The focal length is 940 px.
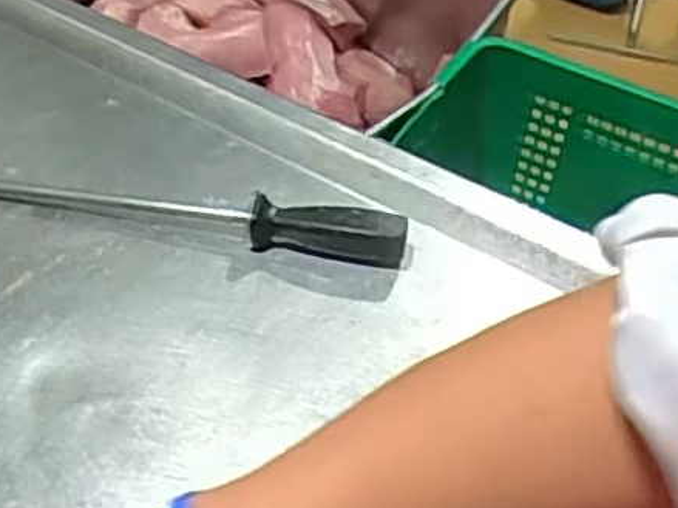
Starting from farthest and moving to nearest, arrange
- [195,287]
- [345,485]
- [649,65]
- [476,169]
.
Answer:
[649,65] → [476,169] → [195,287] → [345,485]

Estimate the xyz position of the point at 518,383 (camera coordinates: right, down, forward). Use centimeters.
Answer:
(6.4, 4.6, 33.4)

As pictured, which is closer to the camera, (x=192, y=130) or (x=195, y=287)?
(x=195, y=287)

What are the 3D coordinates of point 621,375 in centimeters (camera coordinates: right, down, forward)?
(9.2, 4.0, 30.7)

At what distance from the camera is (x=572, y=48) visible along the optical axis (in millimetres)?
2588

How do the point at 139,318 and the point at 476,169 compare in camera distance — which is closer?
the point at 139,318

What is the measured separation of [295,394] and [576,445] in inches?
13.21

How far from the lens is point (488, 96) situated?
1.052 meters

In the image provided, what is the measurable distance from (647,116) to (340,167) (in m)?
0.450

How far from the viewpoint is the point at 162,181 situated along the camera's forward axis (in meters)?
0.780

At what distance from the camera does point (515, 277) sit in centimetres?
70.5

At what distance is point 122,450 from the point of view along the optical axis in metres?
0.600

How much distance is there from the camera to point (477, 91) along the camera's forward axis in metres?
1.044

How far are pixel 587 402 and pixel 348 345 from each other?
0.354 metres

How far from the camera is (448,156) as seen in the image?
1056mm

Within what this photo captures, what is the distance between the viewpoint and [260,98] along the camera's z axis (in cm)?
81.3

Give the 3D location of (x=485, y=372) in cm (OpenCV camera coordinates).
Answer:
(5.4, 4.4, 34.8)

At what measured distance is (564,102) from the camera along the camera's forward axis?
1083 millimetres

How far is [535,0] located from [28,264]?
2156 millimetres

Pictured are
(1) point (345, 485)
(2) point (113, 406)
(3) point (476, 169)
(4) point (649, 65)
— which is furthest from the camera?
(4) point (649, 65)

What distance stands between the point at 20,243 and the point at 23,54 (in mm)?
238

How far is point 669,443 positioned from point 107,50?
0.681m
